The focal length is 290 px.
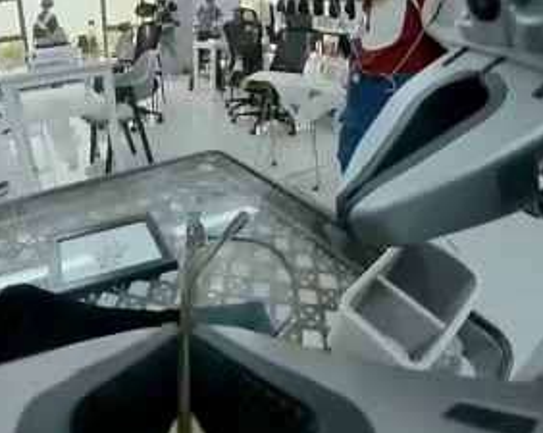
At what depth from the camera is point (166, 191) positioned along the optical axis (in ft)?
1.586

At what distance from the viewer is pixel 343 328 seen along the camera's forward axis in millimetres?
267

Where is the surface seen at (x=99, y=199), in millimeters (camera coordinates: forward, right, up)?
(427, -286, 25)

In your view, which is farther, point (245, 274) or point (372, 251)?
point (372, 251)

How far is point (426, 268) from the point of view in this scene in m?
0.316

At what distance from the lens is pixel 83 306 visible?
23.0cm

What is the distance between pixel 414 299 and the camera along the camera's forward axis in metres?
0.333

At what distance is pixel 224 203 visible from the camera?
1.599 ft

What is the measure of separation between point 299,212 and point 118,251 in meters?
0.294

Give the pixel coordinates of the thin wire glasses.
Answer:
(183, 285)

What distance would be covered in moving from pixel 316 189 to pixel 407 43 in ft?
4.120

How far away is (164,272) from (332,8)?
358.5 cm

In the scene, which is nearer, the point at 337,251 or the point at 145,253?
the point at 145,253

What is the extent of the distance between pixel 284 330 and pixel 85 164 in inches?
82.51

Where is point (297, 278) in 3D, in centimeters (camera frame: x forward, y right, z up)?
(38.0, 3.4, -7.8)

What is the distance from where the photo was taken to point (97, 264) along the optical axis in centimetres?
29.8

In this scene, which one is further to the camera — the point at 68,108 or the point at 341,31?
the point at 341,31

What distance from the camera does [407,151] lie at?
137 millimetres
